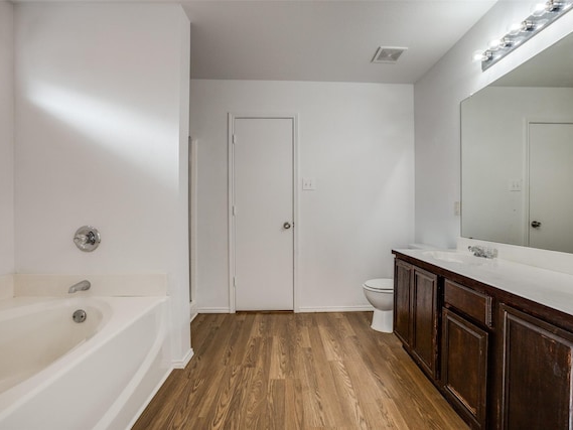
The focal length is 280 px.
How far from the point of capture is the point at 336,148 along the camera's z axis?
295 cm

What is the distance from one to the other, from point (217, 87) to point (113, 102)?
1.25m

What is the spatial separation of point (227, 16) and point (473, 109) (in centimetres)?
187

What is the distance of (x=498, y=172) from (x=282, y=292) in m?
2.14

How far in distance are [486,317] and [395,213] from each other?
1.86 metres

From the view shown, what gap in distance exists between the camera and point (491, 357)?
1157mm

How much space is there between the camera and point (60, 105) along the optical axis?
1906 mm

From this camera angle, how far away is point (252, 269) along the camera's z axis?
2937 mm

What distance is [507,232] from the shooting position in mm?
1700

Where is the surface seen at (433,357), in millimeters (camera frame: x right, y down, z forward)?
(860, 833, 1609)

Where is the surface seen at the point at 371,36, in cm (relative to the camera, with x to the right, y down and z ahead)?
(66, -139, 216)

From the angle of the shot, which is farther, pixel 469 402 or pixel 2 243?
pixel 2 243

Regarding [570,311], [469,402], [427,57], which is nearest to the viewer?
[570,311]

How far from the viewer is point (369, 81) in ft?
9.50

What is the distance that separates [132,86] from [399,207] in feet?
8.51

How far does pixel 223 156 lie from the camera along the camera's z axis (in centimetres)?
292

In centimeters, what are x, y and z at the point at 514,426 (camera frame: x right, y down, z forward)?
(87, 80, 104)

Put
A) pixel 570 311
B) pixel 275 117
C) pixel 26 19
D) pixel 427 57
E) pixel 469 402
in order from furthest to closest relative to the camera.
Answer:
pixel 275 117 → pixel 427 57 → pixel 26 19 → pixel 469 402 → pixel 570 311

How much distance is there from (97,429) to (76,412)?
0.69 ft

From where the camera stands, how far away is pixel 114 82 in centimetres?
190

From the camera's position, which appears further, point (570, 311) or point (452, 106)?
point (452, 106)

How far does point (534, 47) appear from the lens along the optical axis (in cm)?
150

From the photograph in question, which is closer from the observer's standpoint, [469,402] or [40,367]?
[469,402]
